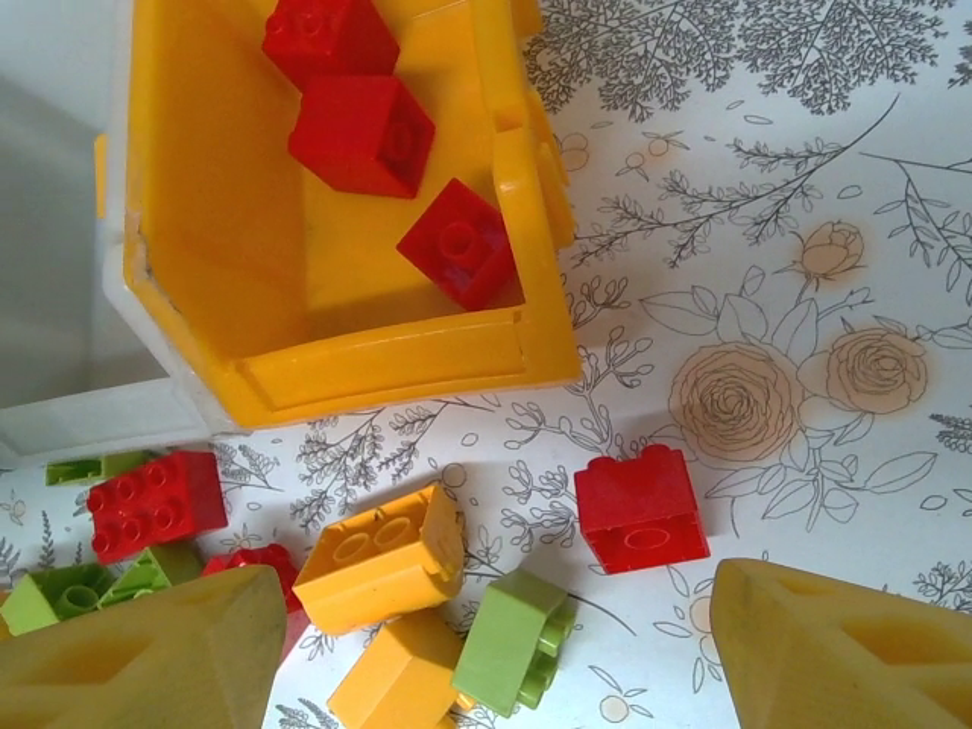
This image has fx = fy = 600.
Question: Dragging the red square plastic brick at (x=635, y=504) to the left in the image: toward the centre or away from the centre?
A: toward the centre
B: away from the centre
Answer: A

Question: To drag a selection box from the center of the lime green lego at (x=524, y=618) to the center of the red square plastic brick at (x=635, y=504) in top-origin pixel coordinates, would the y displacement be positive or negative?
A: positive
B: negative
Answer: B

